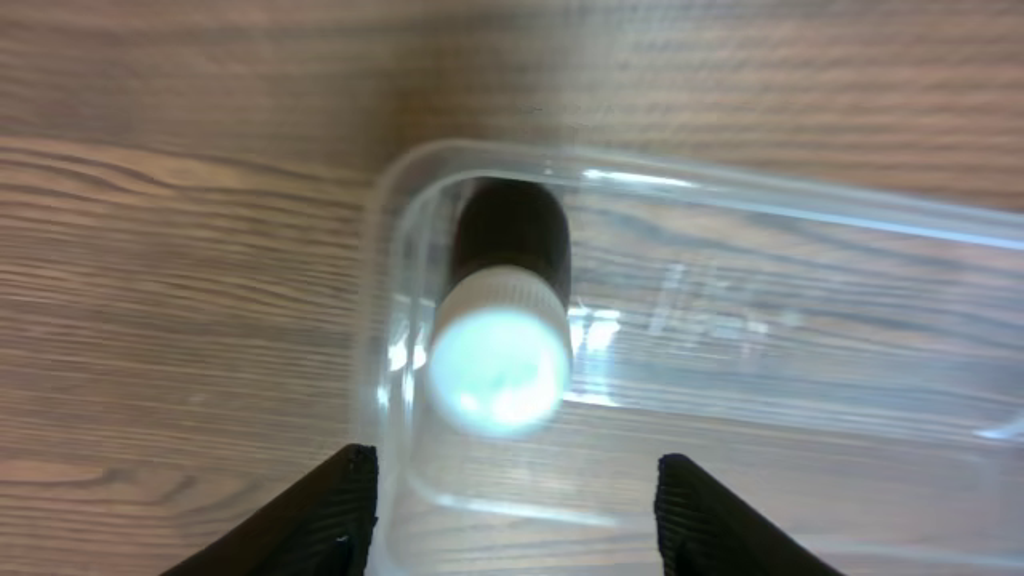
Question: Quick one: is the white cap under 1 cm wide? (yes/no)
Answer: no

Question: Given the container and the white cap, return the one closer to the camera.
Answer: the white cap

